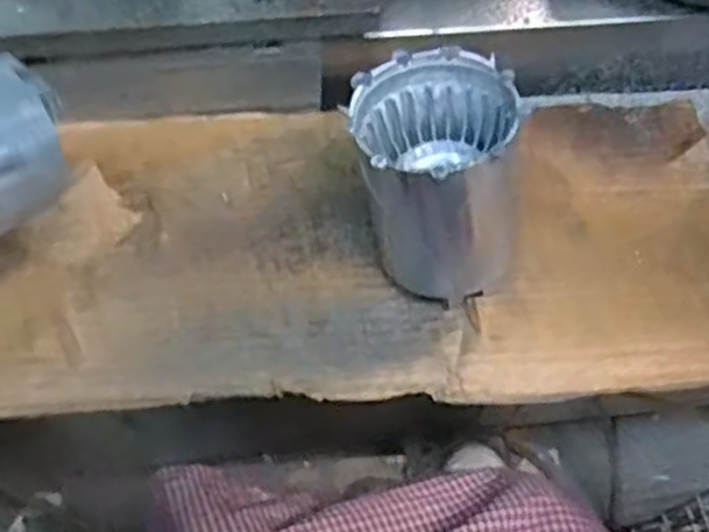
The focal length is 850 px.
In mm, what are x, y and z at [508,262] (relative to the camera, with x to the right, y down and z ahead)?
(96, -3, 525)

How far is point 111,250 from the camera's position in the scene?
1.765 ft

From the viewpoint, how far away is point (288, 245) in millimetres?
544

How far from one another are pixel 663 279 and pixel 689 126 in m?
0.125

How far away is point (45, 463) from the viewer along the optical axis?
1164mm

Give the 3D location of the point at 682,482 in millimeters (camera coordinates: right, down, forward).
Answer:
(483, 315, 1251)

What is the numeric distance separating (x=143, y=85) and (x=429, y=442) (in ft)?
2.415

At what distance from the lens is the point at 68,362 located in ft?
1.650

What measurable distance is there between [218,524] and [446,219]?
33.4 centimetres

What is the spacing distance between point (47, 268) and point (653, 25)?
0.441 metres

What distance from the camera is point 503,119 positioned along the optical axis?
0.474 metres

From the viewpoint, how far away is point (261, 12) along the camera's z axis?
51.0cm

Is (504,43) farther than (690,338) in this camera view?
Yes

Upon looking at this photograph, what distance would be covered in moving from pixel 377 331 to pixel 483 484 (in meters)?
0.243

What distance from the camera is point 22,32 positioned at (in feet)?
1.628

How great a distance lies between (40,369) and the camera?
1.645 ft

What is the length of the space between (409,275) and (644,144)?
210mm

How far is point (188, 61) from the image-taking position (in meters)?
0.545

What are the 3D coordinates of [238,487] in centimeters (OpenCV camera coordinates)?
(-10.5, 19.9, 78.8)

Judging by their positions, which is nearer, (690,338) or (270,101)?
(690,338)
